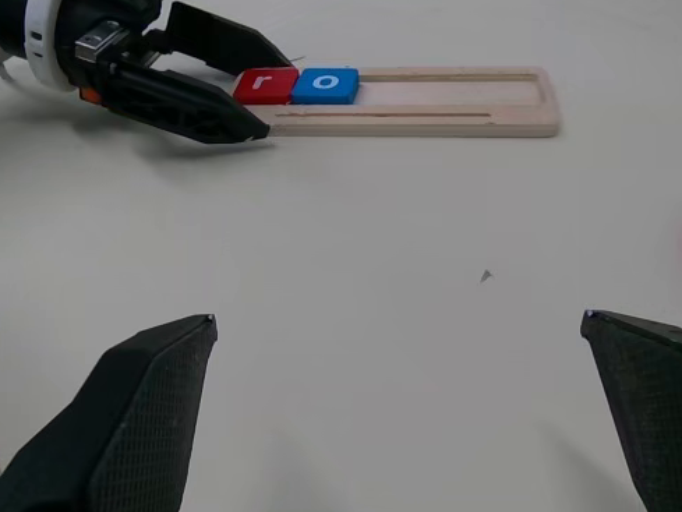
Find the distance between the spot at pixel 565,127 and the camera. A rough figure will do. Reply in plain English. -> Along the camera's viewing axis, the spot at pixel 565,127 is 27 cm out.
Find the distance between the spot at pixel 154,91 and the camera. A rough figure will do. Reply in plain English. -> Along the camera's viewing axis, the spot at pixel 154,91 is 25 cm out.
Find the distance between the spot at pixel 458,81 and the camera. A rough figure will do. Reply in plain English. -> Along the camera's viewing axis, the spot at pixel 458,81 is 30 cm out.
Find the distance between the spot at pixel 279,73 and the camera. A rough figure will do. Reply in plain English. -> Along the camera's viewing axis, the spot at pixel 279,73 is 30 cm out.
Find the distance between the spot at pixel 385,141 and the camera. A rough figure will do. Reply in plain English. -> Along the camera's viewing axis, the spot at pixel 385,141 is 27 cm out.
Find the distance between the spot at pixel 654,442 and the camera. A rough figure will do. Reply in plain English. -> Along the camera's viewing axis, the spot at pixel 654,442 is 8 cm out.
